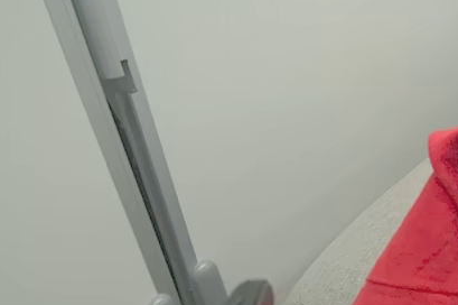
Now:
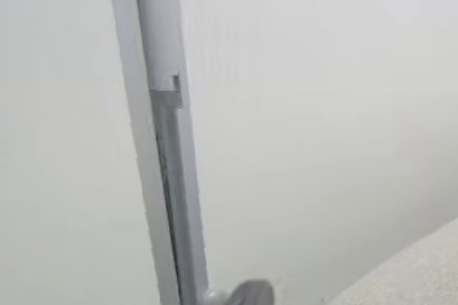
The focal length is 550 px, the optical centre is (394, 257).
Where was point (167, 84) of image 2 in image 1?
[116, 70]
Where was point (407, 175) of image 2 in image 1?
[376, 114]
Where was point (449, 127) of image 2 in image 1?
[413, 57]
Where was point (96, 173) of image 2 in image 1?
[64, 171]
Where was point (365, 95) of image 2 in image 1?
[320, 41]
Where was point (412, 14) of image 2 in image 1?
out of view
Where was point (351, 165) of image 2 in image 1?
[317, 115]
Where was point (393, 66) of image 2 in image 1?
[345, 5]
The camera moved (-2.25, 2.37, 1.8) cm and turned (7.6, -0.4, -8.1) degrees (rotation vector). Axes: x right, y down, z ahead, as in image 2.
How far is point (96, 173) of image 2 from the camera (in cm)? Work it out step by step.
Match in image 1: (64, 171)
Lens distortion: too large to triangulate
Depth by eye ≈ 53.6 cm
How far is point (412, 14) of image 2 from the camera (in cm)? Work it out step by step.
Match in image 1: out of view, so can't triangulate
Depth by eye ≈ 96.0 cm
